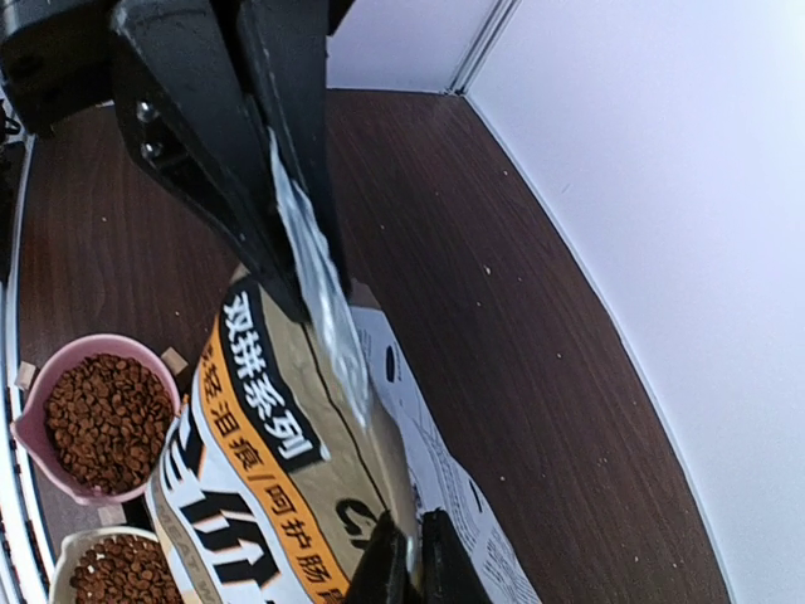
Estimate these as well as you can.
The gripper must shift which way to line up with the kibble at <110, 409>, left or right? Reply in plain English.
To line up with the kibble at <110, 409>, the gripper must shift left.
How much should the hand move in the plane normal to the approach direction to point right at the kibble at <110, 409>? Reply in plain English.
To line the gripper up with the kibble at <110, 409> in its own frame, it should move 0.217 meters left and 0.085 meters down.
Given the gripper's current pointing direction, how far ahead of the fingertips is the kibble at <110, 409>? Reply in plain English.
The kibble at <110, 409> lies ahead of the gripper tips, along the gripper axis, by 0.132 meters.
